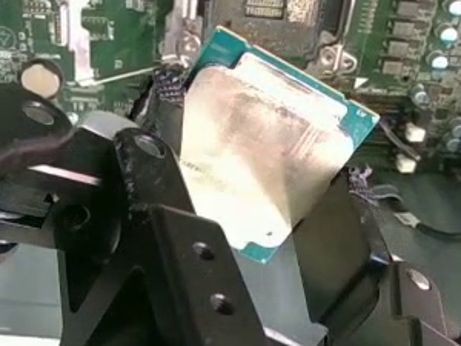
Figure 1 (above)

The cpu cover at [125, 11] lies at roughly 30 cm from the camera.
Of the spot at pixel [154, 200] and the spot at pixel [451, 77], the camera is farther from the spot at pixel [451, 77].
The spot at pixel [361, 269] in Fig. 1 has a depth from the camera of 13 cm.
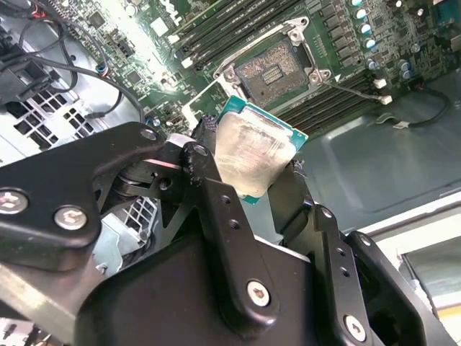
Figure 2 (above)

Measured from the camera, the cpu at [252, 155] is 15 cm away.
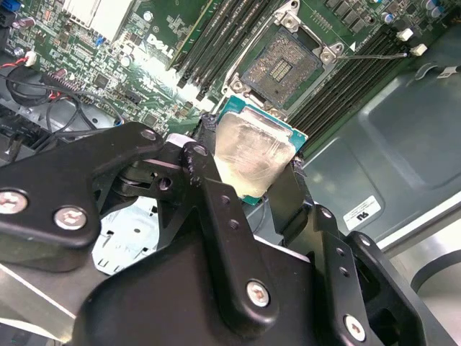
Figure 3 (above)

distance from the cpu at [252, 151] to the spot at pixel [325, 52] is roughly 16 cm
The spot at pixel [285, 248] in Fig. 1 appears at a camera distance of 30 cm.
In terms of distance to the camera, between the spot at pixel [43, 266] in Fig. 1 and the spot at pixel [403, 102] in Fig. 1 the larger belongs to the spot at pixel [403, 102] in Fig. 1.
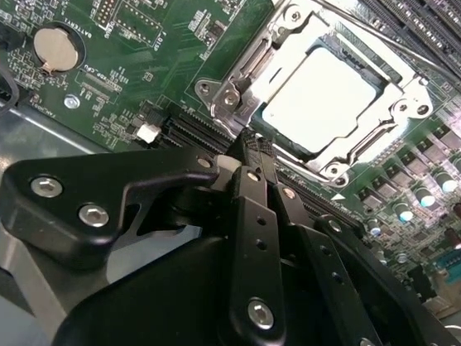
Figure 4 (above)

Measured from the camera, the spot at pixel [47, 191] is 7 cm away.
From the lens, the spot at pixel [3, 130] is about 16 cm away.
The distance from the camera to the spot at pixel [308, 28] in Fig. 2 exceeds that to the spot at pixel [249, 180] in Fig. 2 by 11 cm.
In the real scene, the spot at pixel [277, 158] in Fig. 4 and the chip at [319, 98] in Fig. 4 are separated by 4 cm, point to point.
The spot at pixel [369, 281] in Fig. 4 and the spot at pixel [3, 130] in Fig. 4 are 17 cm apart.
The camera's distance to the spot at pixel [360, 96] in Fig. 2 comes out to 30 cm.
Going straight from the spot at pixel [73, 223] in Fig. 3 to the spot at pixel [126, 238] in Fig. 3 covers 24 cm.
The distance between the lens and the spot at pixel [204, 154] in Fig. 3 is 11 cm.
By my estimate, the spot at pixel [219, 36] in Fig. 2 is 27 cm from the camera.
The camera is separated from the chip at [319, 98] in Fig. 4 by 15 cm.
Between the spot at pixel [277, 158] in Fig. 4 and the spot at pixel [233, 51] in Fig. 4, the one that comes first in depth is the spot at pixel [233, 51] in Fig. 4.
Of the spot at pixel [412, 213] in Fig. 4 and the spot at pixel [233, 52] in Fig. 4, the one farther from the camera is the spot at pixel [412, 213] in Fig. 4.
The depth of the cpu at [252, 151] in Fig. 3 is 14 cm.
